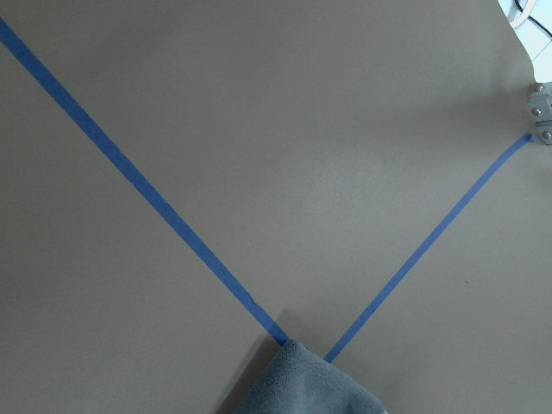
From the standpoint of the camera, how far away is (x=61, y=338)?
28.3 centimetres

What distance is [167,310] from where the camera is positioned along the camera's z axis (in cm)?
31.2

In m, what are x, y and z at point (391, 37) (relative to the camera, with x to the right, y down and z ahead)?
(0.107, -0.160, 0.373)

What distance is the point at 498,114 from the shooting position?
0.44 m

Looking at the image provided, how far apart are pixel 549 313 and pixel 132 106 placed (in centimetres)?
53.8

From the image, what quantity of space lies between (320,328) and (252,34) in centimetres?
26.1

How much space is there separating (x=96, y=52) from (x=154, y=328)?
0.675ft

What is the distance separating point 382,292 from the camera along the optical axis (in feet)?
1.29

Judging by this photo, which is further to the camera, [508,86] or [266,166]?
[508,86]

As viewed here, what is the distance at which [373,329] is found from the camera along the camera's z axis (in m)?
0.39

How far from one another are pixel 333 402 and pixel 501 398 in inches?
10.08

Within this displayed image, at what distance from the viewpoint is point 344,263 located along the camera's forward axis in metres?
0.37

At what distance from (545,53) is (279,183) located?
537 millimetres

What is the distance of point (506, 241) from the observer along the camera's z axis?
459 millimetres

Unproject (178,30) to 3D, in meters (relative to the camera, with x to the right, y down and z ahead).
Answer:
(-0.073, -0.132, 0.297)

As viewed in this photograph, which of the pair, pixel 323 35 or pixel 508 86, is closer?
pixel 323 35

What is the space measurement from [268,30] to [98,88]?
14.0 cm

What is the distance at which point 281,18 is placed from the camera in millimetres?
329

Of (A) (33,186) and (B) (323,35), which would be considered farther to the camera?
(B) (323,35)

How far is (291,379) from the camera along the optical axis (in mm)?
338

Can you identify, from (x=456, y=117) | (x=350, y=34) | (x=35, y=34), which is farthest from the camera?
(x=456, y=117)

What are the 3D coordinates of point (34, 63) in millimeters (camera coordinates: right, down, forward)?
(-160, -96, 263)

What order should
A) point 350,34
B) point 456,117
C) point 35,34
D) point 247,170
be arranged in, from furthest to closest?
point 456,117
point 350,34
point 247,170
point 35,34
